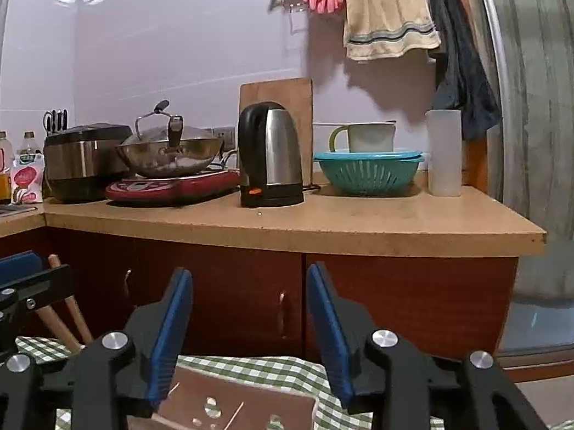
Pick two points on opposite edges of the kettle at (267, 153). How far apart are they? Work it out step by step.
Actual span: about 13.8 cm
Opposite edges: (238, 155), (299, 152)
Apparent span = sqrt((299 - 238)^2 + (155 - 152)^2) = 61 px
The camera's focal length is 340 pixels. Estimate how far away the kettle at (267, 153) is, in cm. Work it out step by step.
Depth = focal length * actual span / apparent span = 340 * 13.8 / 61 = 76.9 cm
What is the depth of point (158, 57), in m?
1.293
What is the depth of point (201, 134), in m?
0.897
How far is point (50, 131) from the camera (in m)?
1.103
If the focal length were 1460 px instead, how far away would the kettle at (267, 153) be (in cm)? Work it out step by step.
Depth = focal length * actual span / apparent span = 1460 * 13.8 / 61 = 330.3 cm
